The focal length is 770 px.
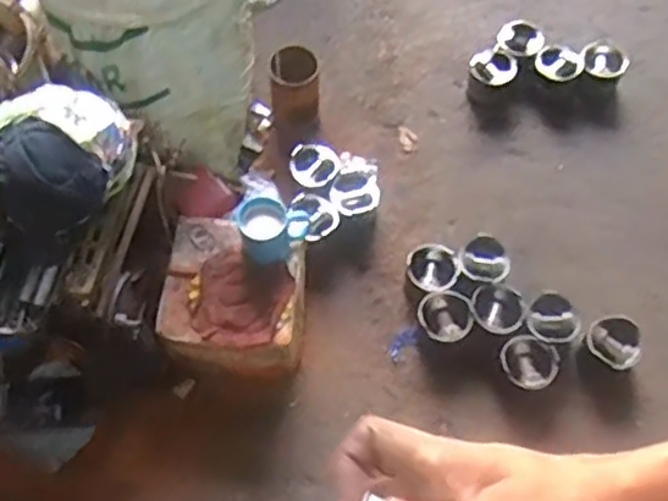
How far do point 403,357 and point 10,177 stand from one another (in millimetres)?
720

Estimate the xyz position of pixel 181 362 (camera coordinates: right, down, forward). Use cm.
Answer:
(-26.1, 19.1, 131.2)

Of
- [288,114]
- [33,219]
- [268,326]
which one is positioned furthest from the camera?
[288,114]

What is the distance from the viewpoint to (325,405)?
1.335 m

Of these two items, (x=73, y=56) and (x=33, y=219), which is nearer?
(x=33, y=219)

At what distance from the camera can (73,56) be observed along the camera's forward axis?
4.386 ft

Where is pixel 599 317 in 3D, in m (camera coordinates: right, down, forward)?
(0.465, 0.117, 1.375)

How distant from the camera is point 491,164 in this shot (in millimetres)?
1596

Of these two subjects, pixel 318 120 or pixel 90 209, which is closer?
pixel 90 209

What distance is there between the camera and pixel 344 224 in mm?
1446

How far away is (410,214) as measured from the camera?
5.042ft

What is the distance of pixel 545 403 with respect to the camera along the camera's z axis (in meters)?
1.285

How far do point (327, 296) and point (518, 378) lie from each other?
0.360 meters

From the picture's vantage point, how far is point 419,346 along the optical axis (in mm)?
1384

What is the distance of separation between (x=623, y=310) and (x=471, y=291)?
0.930ft

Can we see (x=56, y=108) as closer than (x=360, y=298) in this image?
Yes

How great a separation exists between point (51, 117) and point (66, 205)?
12.3 cm

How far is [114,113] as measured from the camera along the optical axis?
1.102 meters

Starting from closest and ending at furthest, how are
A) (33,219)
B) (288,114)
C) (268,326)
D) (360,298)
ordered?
(33,219), (268,326), (360,298), (288,114)

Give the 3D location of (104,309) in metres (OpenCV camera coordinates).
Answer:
(-0.327, 0.084, 1.090)

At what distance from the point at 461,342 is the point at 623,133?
0.623 metres

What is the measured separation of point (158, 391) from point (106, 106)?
19.26 inches

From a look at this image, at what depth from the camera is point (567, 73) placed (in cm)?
157.4
